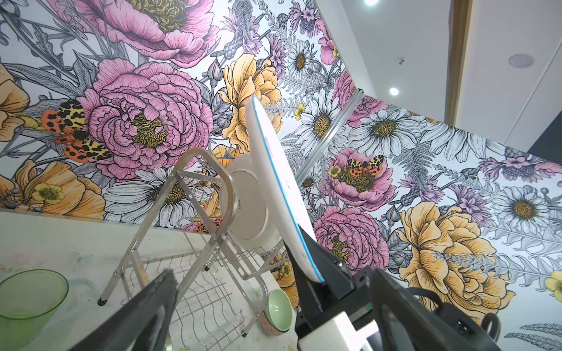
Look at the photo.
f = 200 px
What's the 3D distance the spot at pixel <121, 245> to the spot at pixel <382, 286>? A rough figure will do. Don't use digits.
Seventy-one centimetres

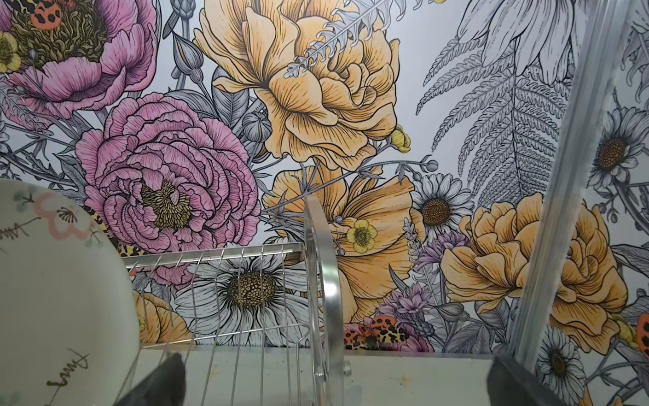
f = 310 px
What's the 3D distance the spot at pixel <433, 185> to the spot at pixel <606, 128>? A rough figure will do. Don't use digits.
Twenty-six centimetres

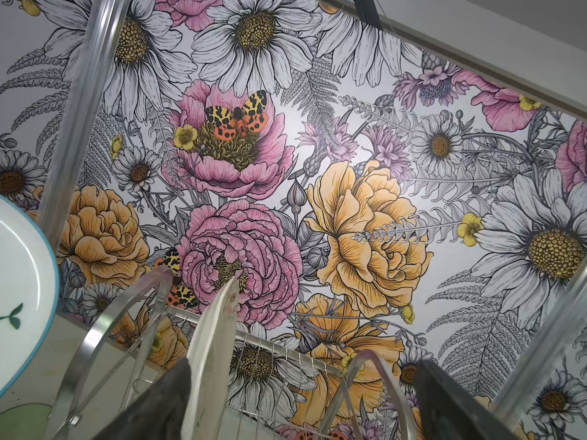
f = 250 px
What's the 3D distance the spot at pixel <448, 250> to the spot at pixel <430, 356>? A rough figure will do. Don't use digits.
Twenty-four centimetres

